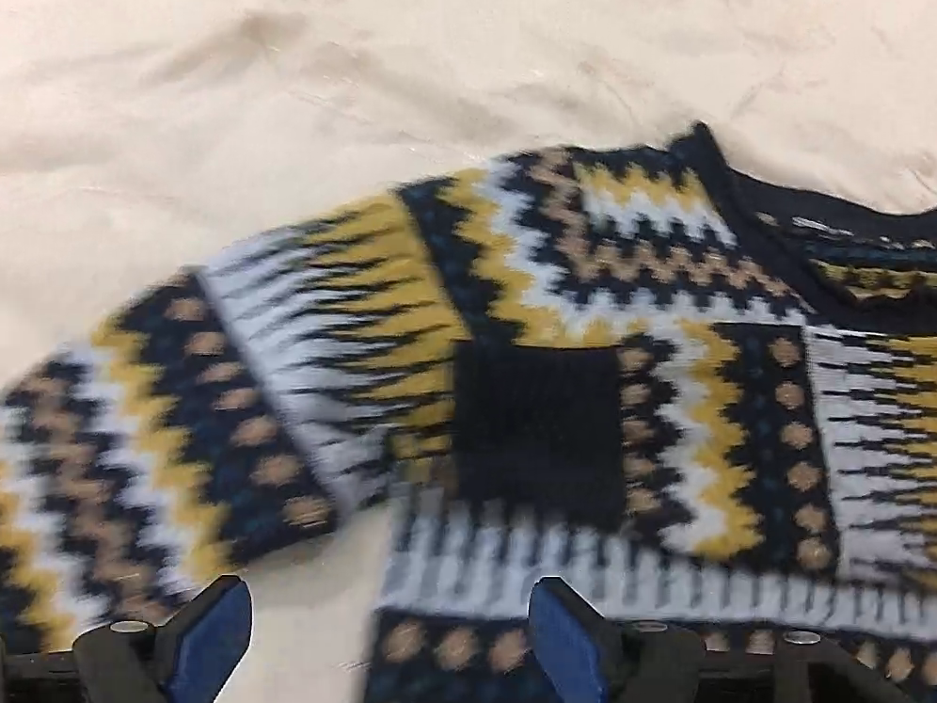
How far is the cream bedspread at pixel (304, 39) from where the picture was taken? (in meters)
0.340 meters.
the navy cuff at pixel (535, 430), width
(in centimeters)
6.1 centimeters.
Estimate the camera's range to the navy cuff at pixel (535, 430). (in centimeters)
24.2 centimeters.
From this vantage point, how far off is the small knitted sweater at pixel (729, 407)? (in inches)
9.5 inches.
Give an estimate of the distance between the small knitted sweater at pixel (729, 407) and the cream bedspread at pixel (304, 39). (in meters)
0.293 meters.
